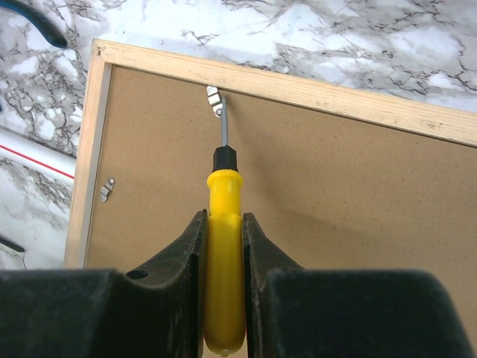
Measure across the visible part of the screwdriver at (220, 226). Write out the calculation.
True size ≈ 1.4 cm
Edges: (208, 226), (241, 226)
Size in pixels = 241 − 208 = 33 px
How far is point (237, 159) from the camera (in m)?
0.201
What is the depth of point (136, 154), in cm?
22.6
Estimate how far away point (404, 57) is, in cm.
20.3
